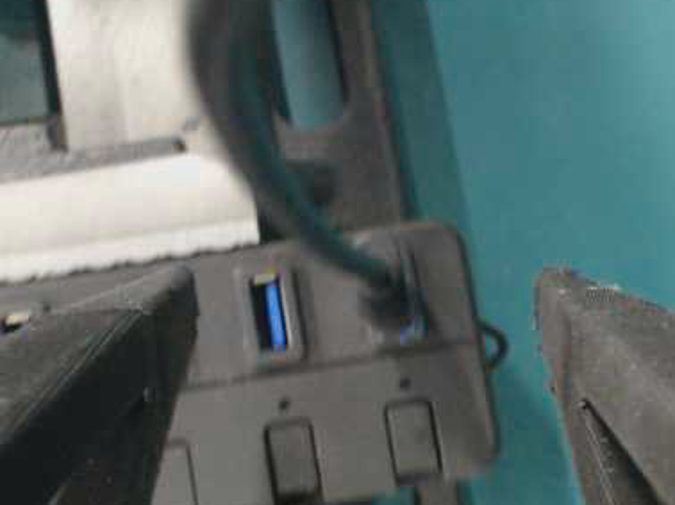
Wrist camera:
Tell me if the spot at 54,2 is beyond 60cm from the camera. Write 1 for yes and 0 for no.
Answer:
0
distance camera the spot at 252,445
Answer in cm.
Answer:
19.5cm
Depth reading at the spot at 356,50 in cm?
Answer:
25.6cm
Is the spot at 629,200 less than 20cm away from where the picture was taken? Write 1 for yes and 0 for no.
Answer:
0
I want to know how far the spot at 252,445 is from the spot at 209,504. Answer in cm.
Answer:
1.2cm
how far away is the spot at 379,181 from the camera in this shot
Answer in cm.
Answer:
24.8cm
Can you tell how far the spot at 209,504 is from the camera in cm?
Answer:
19.2cm
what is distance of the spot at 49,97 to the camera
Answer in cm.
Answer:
26.1cm
